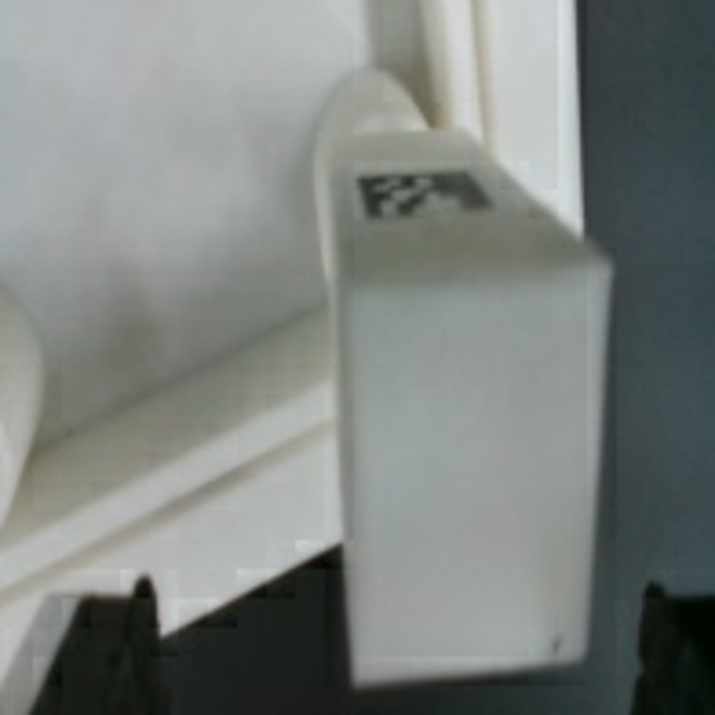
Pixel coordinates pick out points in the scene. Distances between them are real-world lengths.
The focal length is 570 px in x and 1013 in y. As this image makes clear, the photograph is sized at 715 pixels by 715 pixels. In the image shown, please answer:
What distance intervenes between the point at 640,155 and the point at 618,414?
0.055 metres

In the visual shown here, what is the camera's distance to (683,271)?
19.7 cm

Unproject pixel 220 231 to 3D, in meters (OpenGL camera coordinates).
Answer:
(-0.040, 0.021, -0.168)

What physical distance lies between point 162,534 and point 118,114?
66mm

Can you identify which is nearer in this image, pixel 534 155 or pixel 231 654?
pixel 534 155

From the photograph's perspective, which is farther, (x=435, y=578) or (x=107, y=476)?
(x=107, y=476)

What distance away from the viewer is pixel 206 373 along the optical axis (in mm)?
177

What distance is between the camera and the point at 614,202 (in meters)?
0.186

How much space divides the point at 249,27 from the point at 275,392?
0.185 feet

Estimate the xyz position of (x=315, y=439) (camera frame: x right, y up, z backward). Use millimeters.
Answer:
(-12, -13, -161)

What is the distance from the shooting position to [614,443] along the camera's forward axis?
21.3 cm

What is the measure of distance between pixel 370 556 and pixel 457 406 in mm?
16

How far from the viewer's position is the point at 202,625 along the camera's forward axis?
0.207 metres

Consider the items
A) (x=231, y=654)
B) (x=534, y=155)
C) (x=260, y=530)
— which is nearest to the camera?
(x=534, y=155)

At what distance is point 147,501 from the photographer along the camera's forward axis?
0.523ft

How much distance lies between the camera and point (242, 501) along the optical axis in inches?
6.44

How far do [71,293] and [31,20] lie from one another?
0.043 m

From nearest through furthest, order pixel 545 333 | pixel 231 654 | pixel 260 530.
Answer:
pixel 545 333
pixel 260 530
pixel 231 654

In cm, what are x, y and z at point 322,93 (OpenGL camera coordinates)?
(-1.0, 4.2, -16.1)

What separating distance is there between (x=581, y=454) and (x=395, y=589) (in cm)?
2.7

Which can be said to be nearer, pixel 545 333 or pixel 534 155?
pixel 545 333

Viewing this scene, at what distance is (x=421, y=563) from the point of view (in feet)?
0.254

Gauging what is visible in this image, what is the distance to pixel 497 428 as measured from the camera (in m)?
0.074
